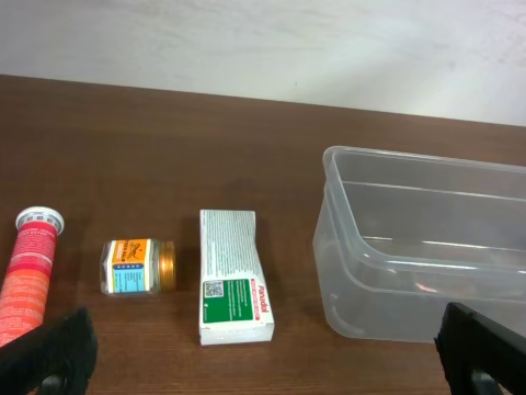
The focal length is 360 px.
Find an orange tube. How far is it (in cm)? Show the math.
Location: (20, 311)
Edge pixels: (5, 278), (47, 289)
Apparent span = sqrt((47 - 5)^2 + (289 - 278)^2) = 43 px
Physical span: about 2.8 cm
Depth = focal length * physical span / apparent span = 360 * 2.8 / 43 = 23.4 cm
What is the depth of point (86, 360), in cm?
9.1
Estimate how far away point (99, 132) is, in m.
0.453
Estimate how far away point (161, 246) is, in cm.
26.8
